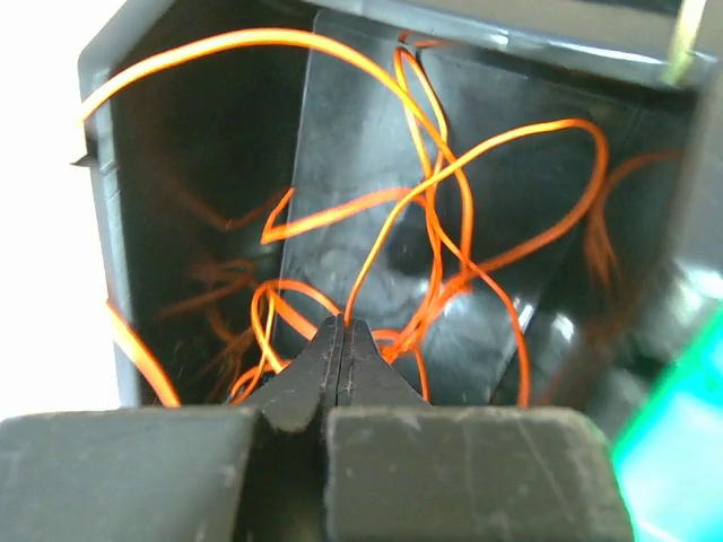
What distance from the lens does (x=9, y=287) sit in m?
0.271

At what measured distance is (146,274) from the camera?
114mm

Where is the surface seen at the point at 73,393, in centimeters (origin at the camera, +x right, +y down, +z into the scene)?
(-20.1, 8.0, 30.2)

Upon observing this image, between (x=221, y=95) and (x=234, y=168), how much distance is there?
0.075 feet

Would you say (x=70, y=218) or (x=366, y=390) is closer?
(x=366, y=390)

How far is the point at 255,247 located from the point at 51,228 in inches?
5.59

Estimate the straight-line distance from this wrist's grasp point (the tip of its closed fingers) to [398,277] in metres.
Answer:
0.029

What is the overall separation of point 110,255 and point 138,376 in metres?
0.040

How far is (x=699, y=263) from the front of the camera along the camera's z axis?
6.2 cm

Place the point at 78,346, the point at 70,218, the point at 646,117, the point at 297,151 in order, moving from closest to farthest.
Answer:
the point at 646,117, the point at 297,151, the point at 70,218, the point at 78,346

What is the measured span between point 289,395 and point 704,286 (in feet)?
0.225

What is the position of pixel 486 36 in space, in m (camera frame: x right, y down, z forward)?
(0.024, -0.047, 0.085)

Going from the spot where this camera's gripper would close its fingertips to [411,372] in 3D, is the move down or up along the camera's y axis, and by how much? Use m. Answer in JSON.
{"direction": "down", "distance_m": 0.023}

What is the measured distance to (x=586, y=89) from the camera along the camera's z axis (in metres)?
0.118

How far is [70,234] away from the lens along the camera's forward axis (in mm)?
225

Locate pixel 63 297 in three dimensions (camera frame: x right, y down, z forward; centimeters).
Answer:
(-17.4, 1.2, 25.4)

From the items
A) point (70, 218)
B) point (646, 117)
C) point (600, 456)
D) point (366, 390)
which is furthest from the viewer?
point (70, 218)

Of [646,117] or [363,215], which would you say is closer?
[646,117]

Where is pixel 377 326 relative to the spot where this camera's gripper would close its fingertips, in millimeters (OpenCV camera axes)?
(11, 4, 30)

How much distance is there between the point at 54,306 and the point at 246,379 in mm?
153

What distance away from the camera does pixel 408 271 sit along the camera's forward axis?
163 mm

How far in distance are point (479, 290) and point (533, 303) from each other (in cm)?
1.8

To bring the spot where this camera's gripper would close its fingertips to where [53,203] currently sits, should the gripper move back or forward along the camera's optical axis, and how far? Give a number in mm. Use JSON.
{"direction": "forward", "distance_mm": 70}

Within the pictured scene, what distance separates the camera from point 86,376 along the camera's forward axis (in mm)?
285

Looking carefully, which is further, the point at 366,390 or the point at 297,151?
the point at 297,151

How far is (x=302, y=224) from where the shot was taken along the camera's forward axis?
0.169m

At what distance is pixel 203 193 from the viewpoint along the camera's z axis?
0.406 feet
